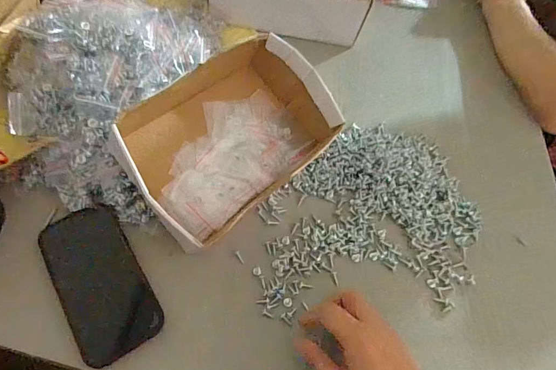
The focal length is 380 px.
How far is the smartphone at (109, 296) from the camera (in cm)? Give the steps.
Opposite edges: (64, 216), (131, 351)
True size across the line of sight ≈ 15.6 cm
Size in pixels = √((131 - 64)² + (351 - 216)²) = 151 px
Depth = focal length · true size / size in pixels = 380 · 15.6 / 151 = 39.3 cm
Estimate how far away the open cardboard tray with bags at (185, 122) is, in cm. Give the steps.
Opposite edges: (143, 197), (318, 73)
True size across the line of sight ≈ 25.6 cm
Size in pixels = √((318 - 143)² + (197 - 73)²) = 214 px
Depth = focal length · true size / size in pixels = 380 · 25.6 / 214 = 45.5 cm
